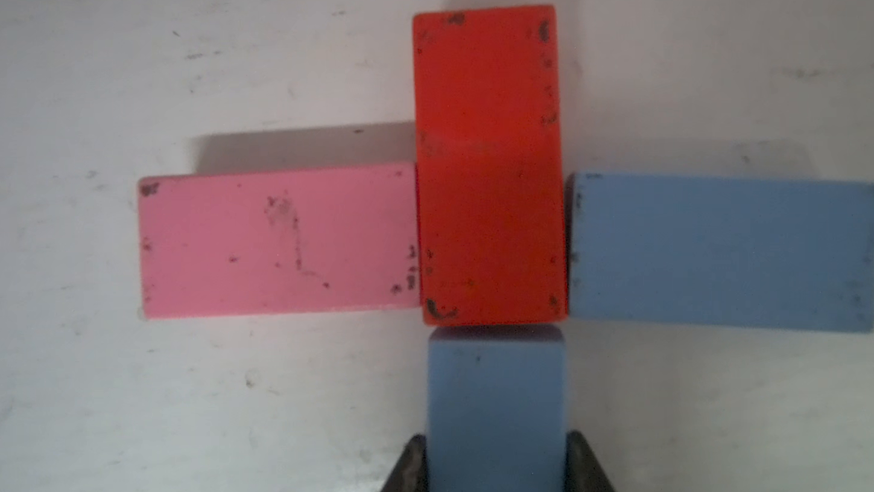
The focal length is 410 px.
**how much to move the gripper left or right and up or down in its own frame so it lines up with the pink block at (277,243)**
0.046 m left; 0.047 m up

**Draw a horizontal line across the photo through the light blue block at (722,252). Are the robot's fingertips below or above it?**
below

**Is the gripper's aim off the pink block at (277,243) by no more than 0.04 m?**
nope

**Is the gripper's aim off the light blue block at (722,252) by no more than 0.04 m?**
nope

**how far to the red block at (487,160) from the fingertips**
0.064 m

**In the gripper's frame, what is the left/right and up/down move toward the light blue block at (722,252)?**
0.044 m right; 0.047 m up

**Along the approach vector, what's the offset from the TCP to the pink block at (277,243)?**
0.011 m

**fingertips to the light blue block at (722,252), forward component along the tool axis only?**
0.008 m

